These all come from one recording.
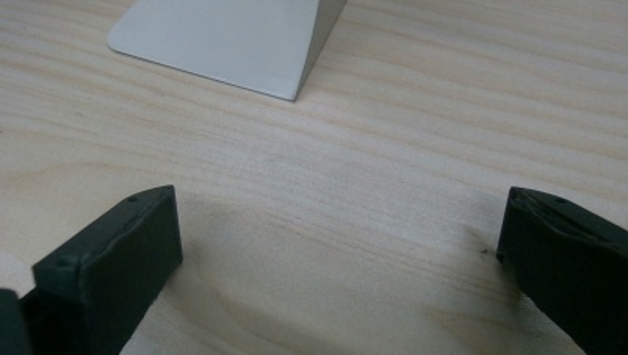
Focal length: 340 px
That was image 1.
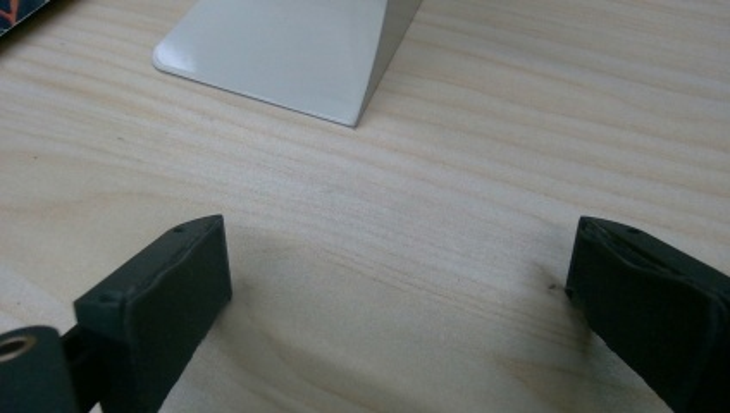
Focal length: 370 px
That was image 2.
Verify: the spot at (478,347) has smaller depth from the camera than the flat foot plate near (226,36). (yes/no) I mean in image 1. yes
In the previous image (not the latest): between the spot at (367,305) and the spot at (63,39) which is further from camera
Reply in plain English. Between the spot at (367,305) and the spot at (63,39), the one lying at greater depth is the spot at (63,39).
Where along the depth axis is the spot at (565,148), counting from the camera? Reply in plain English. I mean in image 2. The spot at (565,148) sits 124 millimeters from the camera.
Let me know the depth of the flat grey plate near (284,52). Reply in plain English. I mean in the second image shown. Looking through the camera, the flat grey plate near (284,52) is about 139 millimeters away.
